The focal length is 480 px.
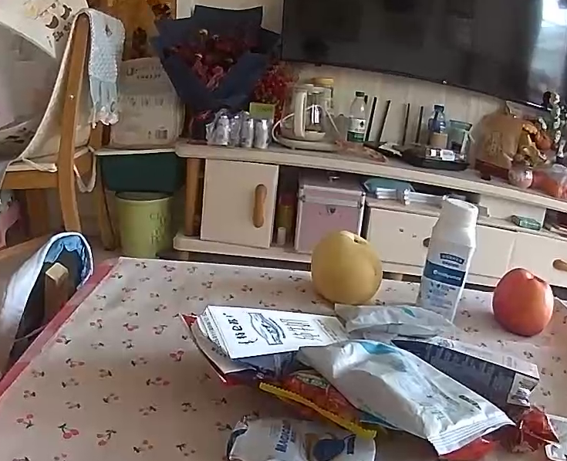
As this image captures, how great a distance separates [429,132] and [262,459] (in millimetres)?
1704

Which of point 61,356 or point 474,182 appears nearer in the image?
point 61,356

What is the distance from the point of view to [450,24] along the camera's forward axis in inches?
63.62

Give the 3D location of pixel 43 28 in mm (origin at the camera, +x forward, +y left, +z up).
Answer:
(1173, 662, 629)

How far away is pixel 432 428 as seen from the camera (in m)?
0.238

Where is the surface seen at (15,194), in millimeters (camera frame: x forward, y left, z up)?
(1792, 1122, 203)

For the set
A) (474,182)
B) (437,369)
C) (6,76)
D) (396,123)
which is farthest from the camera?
(396,123)

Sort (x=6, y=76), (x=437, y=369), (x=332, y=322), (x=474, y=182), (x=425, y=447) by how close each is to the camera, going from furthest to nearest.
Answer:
(x=474, y=182) → (x=6, y=76) → (x=332, y=322) → (x=437, y=369) → (x=425, y=447)

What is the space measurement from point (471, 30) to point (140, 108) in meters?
1.279

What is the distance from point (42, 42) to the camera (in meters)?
1.168

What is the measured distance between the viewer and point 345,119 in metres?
1.703

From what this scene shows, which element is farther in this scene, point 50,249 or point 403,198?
point 403,198

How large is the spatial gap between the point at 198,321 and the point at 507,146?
168.6 centimetres

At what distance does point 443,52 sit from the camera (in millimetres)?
1656

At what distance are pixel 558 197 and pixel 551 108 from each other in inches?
15.19

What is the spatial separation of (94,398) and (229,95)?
141.3 cm

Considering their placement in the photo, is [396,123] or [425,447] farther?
[396,123]

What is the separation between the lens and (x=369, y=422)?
0.939 feet

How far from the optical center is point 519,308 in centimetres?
49.6

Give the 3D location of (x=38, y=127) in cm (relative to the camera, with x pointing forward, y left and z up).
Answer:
(127.7, 71.7, 34.6)

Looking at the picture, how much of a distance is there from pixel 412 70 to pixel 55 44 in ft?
4.020

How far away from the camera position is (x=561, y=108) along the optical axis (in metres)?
1.638

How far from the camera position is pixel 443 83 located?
1691mm
